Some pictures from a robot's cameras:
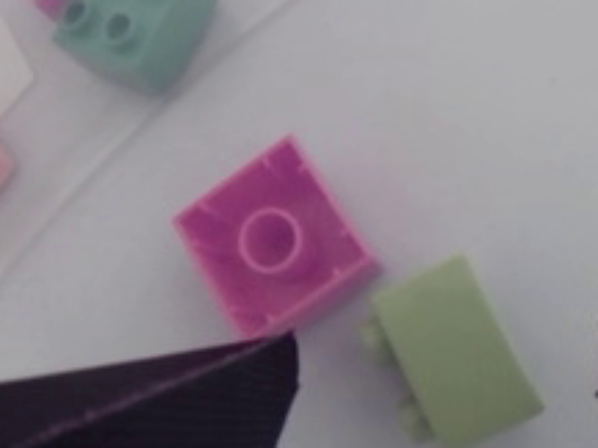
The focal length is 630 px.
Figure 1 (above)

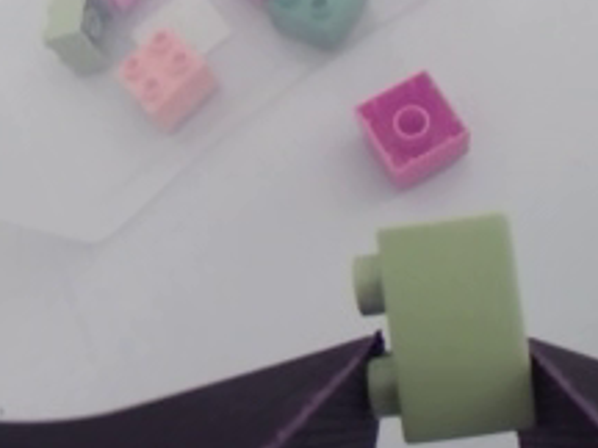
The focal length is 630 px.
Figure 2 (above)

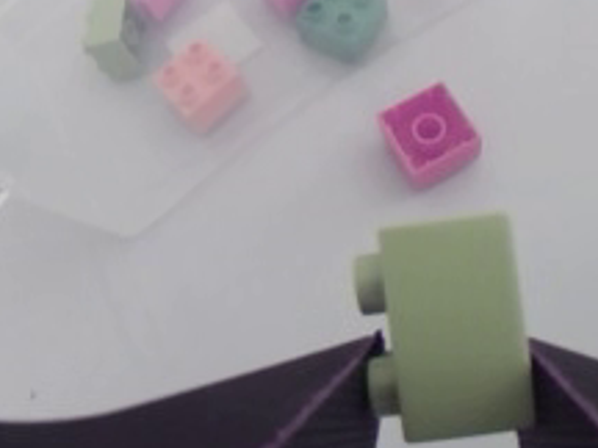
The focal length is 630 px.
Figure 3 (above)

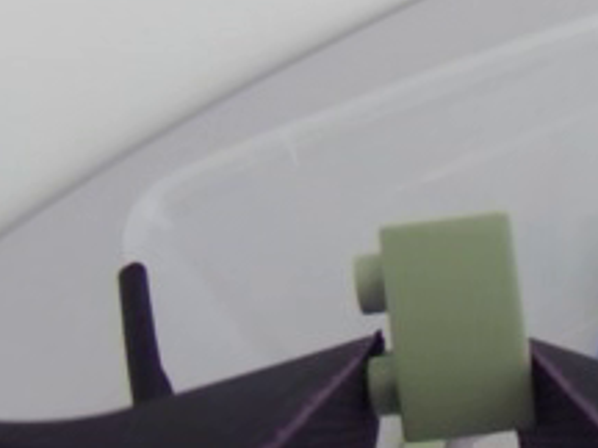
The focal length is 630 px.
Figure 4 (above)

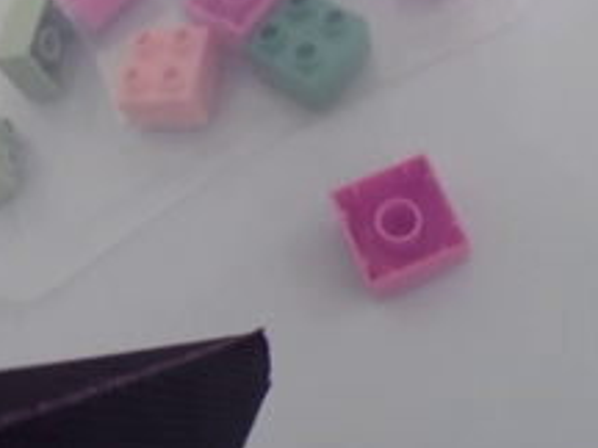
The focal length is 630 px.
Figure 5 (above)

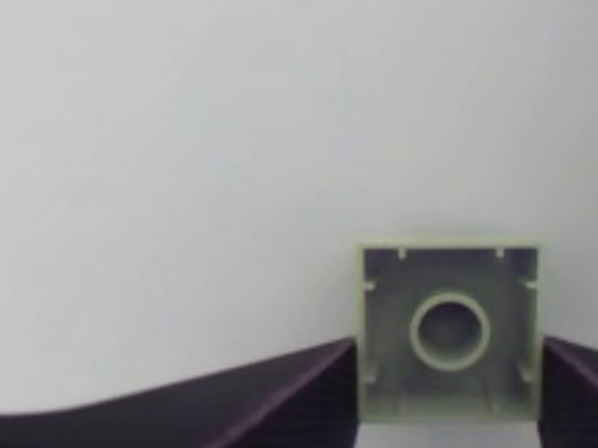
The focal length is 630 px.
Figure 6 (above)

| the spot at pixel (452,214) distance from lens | 121 millimetres |
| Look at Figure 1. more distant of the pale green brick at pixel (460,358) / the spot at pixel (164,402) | the pale green brick at pixel (460,358) |
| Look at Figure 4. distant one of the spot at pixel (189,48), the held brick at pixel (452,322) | the spot at pixel (189,48) |
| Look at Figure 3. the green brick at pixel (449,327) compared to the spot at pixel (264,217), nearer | the green brick at pixel (449,327) |
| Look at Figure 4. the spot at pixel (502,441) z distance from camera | 305 millimetres |
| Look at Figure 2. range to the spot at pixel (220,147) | 263 millimetres |
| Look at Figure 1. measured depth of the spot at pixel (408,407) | 110 millimetres |
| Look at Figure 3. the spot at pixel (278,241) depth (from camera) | 269 millimetres |
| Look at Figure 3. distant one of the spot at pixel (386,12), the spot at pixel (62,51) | the spot at pixel (386,12) |
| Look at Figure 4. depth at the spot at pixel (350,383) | 83 millimetres |
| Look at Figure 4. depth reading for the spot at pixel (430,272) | 92 millimetres |
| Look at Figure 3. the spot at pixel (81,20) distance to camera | 160 millimetres |
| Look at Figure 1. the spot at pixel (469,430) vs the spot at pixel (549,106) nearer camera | the spot at pixel (469,430) |
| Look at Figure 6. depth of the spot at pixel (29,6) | 141 millimetres |
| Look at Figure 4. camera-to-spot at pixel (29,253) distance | 525 millimetres |
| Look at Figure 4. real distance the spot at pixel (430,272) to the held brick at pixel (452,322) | 8 millimetres |
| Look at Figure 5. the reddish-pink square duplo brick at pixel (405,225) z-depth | 184 millimetres |
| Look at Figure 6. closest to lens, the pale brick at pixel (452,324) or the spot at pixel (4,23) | the pale brick at pixel (452,324) |
